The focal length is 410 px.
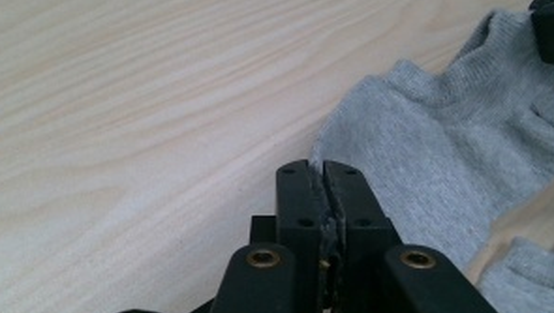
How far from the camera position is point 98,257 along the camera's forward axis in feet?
0.481

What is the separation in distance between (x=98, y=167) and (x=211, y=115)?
2.13 inches

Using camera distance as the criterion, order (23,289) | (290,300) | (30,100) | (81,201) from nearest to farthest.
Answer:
(290,300)
(23,289)
(81,201)
(30,100)

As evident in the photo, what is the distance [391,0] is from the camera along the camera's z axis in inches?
10.39

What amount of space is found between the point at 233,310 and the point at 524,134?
6.30 inches

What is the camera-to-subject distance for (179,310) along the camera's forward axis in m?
0.140

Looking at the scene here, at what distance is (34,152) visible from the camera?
0.552ft

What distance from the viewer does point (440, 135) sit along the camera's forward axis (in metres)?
0.179

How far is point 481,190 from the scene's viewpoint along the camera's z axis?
0.570ft

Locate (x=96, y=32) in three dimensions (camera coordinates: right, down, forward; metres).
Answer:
(-0.093, -0.064, 0.214)

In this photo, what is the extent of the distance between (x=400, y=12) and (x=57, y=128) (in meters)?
0.206

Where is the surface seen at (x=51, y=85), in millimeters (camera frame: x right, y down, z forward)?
(-104, -33, 190)

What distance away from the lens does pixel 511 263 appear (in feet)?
0.518

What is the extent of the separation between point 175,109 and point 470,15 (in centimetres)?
20.0

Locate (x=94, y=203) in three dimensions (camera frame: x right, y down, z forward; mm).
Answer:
(-71, 18, 159)

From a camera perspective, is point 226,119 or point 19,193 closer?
point 19,193

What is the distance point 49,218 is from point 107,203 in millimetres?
21

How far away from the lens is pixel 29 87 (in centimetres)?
18.8

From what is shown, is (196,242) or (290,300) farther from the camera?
(196,242)

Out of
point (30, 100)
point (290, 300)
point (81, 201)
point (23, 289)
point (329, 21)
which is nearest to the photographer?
point (290, 300)

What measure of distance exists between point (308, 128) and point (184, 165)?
6.0 cm

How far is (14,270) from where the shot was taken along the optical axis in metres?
0.140

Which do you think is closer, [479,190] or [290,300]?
[290,300]
